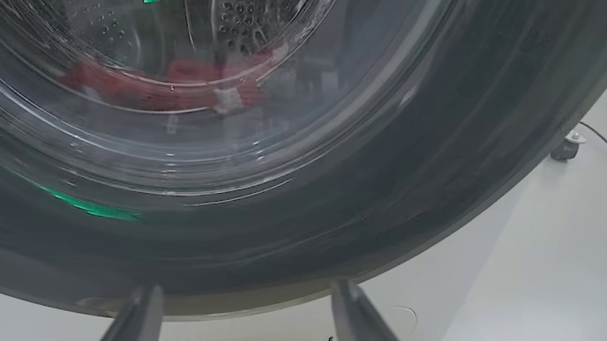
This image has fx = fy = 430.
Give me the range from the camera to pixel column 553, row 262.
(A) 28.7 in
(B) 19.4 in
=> A
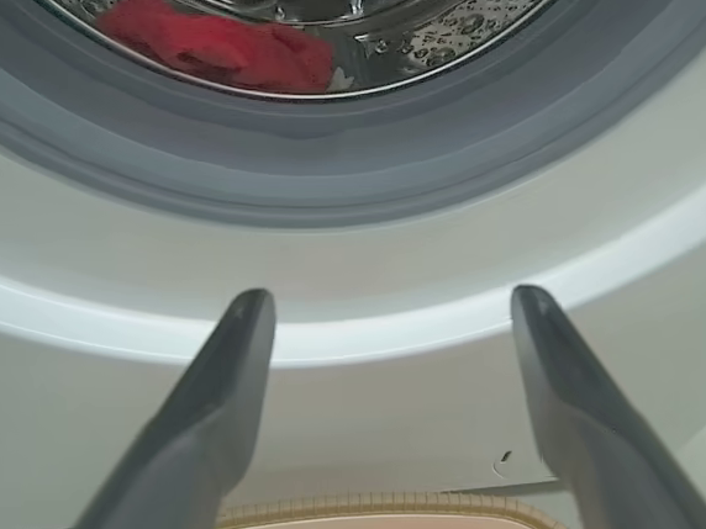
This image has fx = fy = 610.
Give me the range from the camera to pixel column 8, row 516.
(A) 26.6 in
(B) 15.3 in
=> B
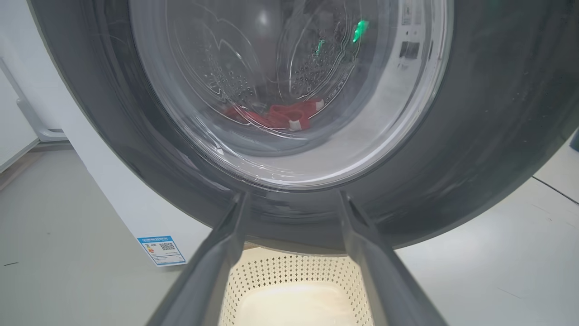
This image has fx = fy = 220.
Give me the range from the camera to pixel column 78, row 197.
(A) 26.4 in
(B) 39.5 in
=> A
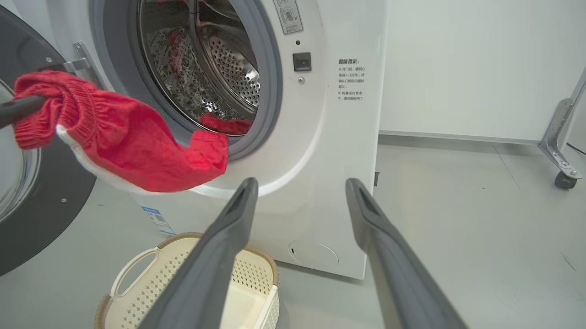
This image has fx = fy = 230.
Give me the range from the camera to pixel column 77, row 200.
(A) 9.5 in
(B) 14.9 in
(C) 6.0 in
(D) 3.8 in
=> B
